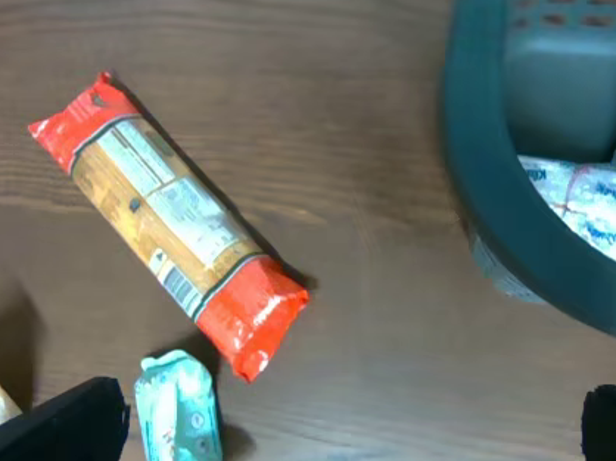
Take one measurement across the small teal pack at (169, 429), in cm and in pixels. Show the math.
Physical span ≈ 5.6 cm
Endpoints: (142, 434), (219, 422)
Span in the image = sqrt((219 - 142)^2 + (434 - 422)^2) = 78 px
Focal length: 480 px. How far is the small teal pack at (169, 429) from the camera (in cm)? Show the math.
Distance = focal length * physical span / span in the image = 480 * 5.6 / 78 = 34.5 cm
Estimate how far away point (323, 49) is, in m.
0.46
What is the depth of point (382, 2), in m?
0.47
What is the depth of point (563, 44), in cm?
41.0
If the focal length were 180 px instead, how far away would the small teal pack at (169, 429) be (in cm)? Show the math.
Distance = focal length * physical span / span in the image = 180 * 5.6 / 78 = 12.9 cm
